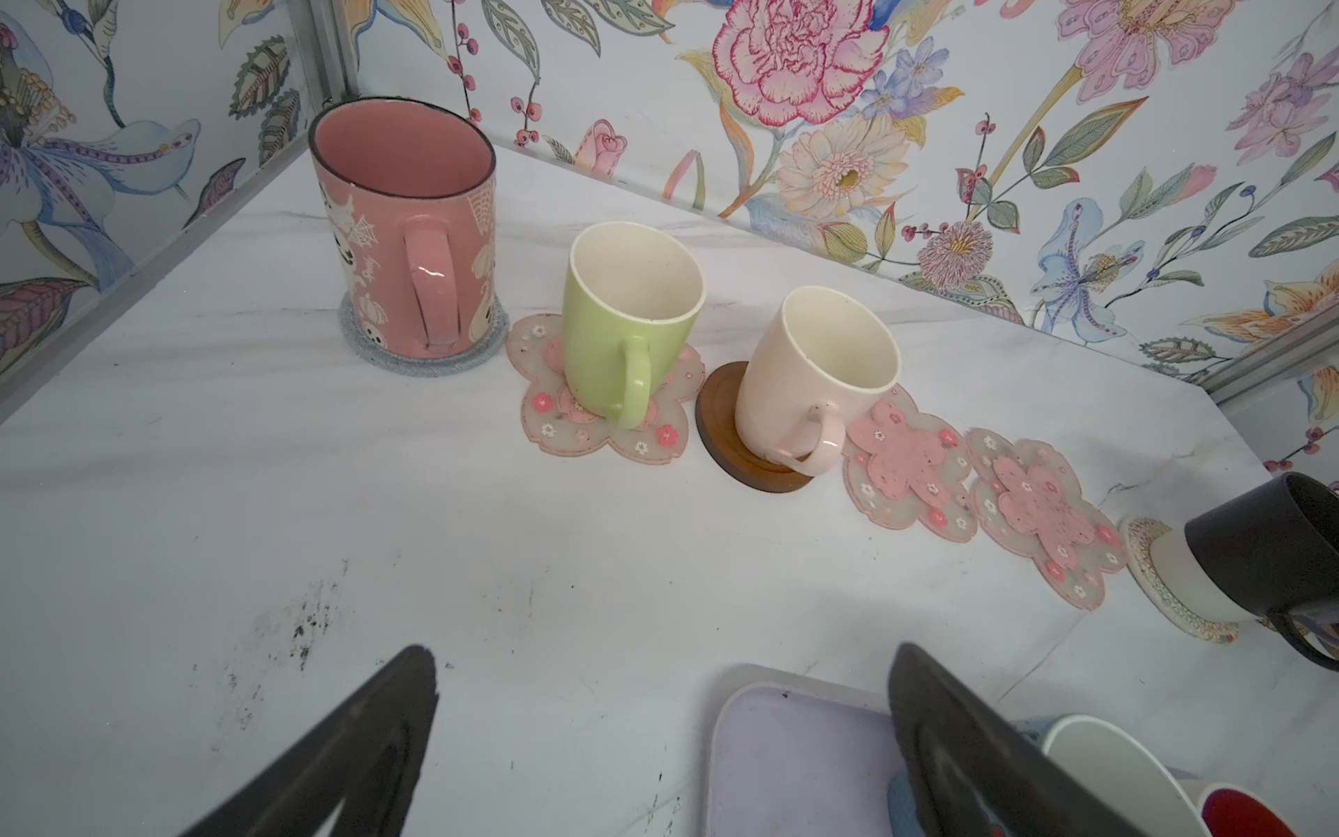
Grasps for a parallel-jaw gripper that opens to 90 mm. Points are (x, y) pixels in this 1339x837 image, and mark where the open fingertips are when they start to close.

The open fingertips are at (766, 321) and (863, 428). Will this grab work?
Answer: Yes

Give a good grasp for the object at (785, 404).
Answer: [[756, 330], [872, 419]]

